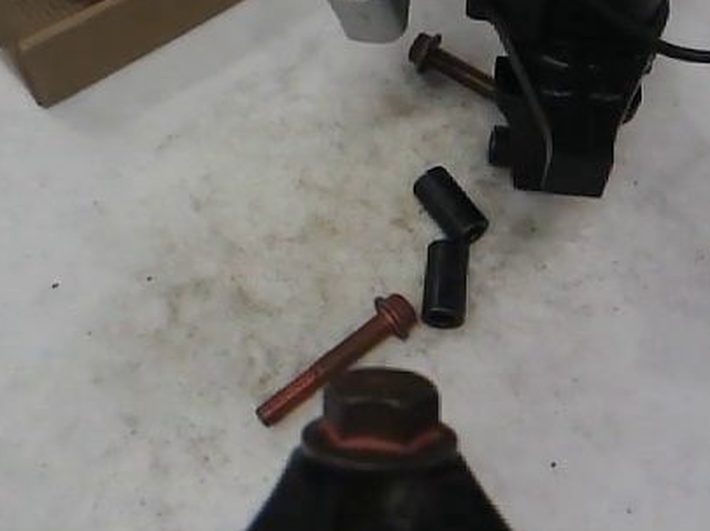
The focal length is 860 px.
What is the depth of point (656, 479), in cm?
33.5
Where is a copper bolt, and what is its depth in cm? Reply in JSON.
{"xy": [395, 319], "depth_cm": 34.7}
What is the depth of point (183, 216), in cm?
37.8
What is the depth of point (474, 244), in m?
0.380
